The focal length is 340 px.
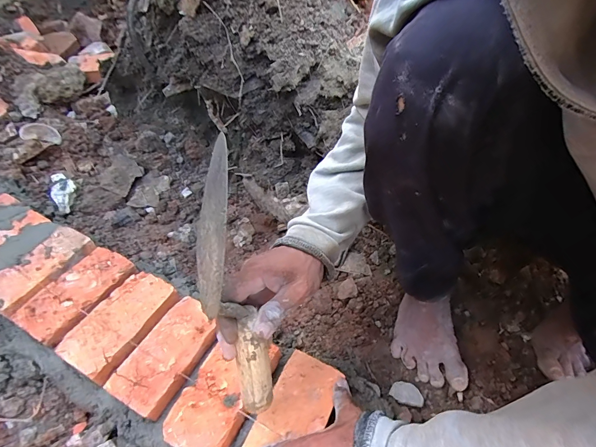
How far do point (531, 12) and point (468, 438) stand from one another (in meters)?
0.28

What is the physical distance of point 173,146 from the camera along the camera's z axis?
0.82 meters

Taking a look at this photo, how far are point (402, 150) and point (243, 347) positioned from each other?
0.24m

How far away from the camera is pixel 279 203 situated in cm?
63.4

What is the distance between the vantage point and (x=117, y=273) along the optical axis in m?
0.57

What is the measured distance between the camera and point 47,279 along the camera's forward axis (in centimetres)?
56.4

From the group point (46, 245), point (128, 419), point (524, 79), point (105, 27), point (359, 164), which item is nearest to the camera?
point (524, 79)

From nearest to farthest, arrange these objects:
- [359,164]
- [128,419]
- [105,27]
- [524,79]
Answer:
1. [524,79]
2. [359,164]
3. [128,419]
4. [105,27]

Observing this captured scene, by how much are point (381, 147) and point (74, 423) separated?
55.4 centimetres

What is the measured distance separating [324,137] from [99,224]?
0.50 metres

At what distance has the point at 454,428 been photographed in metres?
0.27

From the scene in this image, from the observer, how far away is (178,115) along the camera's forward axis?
0.79 metres

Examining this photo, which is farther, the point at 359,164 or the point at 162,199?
the point at 162,199

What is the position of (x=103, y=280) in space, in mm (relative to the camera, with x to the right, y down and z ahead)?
(-303, 90, 563)

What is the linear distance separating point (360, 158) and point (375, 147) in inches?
6.65

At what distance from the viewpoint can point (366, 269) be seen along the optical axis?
2.051 ft

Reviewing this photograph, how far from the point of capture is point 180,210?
29.01 inches

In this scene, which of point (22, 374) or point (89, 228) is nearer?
point (22, 374)

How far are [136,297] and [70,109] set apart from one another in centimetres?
69.8

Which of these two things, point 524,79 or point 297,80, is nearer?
point 524,79

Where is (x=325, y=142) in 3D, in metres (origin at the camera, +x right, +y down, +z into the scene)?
(0.048, -0.136, 0.578)

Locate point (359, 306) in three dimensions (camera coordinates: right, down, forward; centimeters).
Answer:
(10.6, 14.1, 58.1)

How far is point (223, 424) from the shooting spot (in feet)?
1.38
